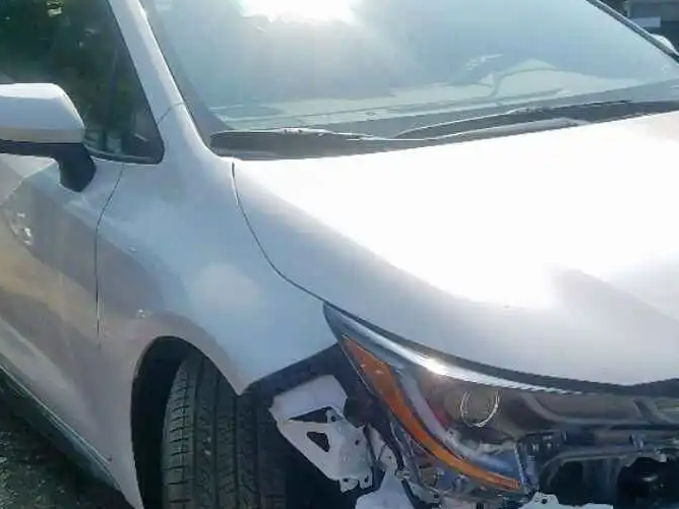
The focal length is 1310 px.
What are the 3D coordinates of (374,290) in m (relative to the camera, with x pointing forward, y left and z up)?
(2.27, -0.06, -0.06)

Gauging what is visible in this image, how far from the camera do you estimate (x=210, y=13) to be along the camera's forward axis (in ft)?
10.5

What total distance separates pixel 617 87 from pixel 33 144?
57.0 inches

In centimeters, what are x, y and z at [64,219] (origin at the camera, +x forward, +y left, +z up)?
(313, 63, 8)

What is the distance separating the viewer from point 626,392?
2057 millimetres

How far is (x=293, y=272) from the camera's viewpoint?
2407 mm

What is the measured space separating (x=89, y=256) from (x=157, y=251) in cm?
32

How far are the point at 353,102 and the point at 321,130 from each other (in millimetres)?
198

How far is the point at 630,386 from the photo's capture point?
2.05 metres

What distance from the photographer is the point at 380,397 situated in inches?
86.2

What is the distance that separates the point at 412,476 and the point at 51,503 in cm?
187

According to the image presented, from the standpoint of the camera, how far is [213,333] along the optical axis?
8.16ft

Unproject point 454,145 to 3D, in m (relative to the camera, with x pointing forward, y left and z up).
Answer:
(2.84, -0.25, 0.24)

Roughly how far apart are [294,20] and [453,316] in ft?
4.26

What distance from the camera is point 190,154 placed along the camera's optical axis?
9.15ft

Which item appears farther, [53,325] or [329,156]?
[53,325]

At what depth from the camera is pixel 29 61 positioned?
143 inches

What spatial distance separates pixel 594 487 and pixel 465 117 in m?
1.15

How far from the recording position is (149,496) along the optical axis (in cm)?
297
